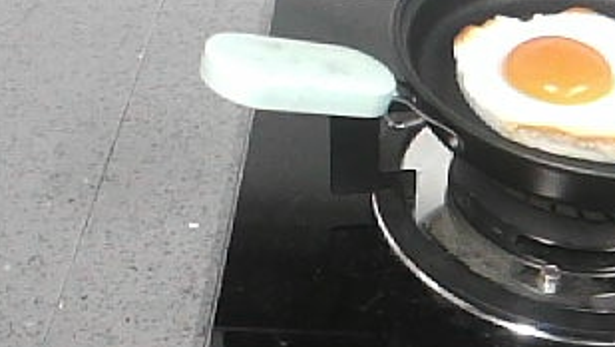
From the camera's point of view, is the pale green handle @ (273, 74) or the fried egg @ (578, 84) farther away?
The fried egg, it's more distant.
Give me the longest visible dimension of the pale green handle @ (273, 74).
I'd guess 62 millimeters.
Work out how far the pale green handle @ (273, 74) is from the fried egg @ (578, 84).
127 millimeters
